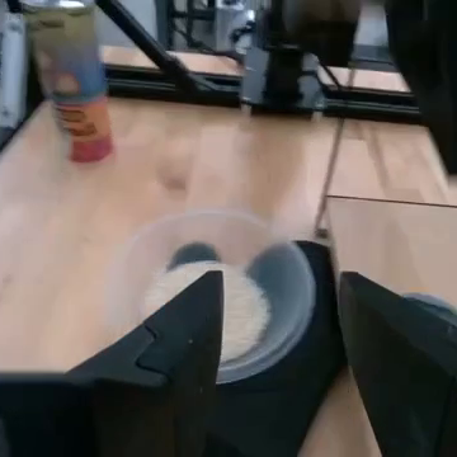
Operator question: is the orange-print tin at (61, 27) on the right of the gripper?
No.
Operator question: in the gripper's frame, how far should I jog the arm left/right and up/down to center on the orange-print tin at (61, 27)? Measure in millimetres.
191 to the left and 99 up
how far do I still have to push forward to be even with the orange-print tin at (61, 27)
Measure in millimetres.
348
